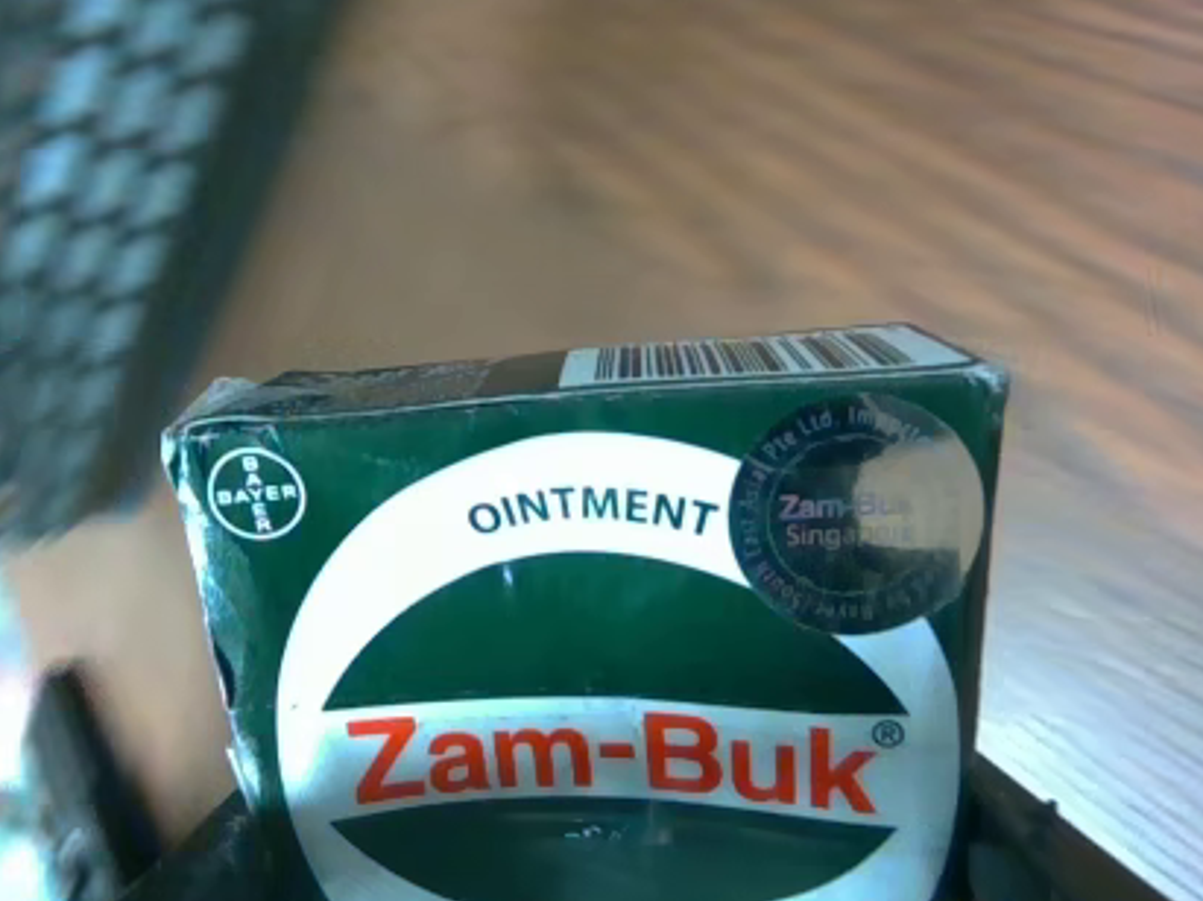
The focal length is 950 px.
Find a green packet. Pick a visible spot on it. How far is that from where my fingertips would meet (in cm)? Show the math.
Where the fingertips would meet: at (572, 832), depth ≈ 9.5 cm
Green packet: at (592, 571), depth ≈ 7.1 cm
Ahead = object depth - fingertip depth = 7.1 - 9.5 = -2.4 cm
Right of the fingertips ≈ 0.2 cm
Down from the fingertips ≈ -2.8 cm
Total distance = sqrt(ahead^2 + right^2 + down^2) = sqrt((-2.4)^2 + 0.2^2 + (-2.8)^2) = 3.7 cm
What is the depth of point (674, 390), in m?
0.07
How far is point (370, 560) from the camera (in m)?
0.07
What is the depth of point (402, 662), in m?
0.07
